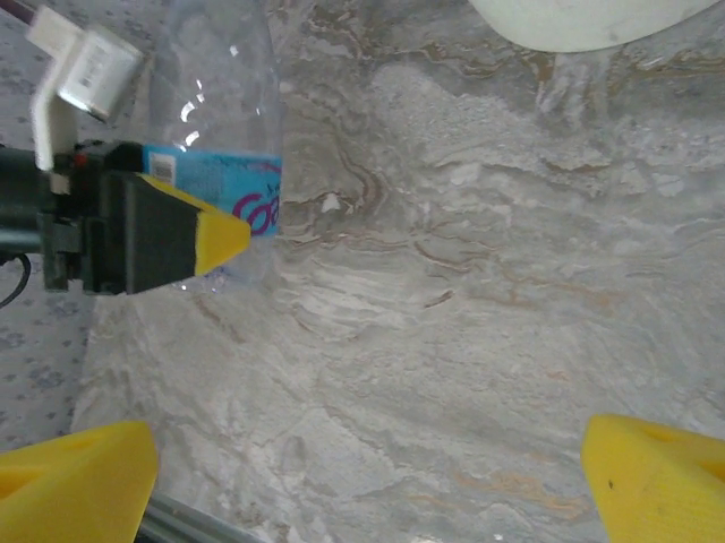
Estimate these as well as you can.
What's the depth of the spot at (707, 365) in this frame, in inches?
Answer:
8.2in
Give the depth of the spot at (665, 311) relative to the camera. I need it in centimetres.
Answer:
22.3cm
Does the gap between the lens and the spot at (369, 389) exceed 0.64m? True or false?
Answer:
false
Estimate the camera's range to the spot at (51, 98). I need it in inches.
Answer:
8.3in
